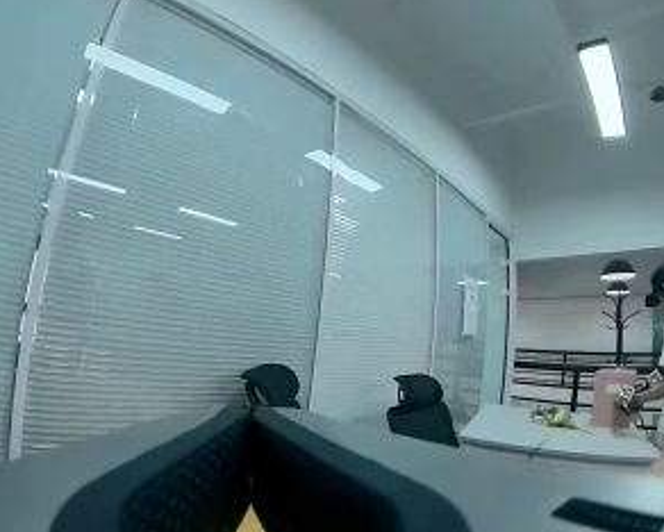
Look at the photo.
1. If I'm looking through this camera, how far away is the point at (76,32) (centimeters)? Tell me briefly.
The depth of the point at (76,32) is 74.2 cm.
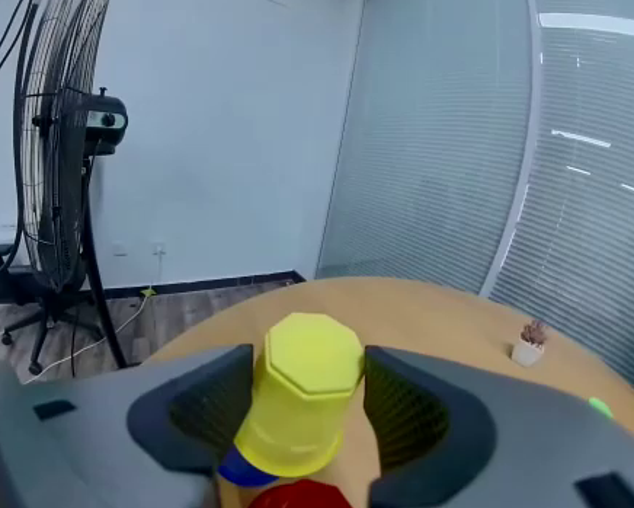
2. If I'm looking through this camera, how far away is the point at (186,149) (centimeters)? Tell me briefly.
The depth of the point at (186,149) is 108.8 cm.
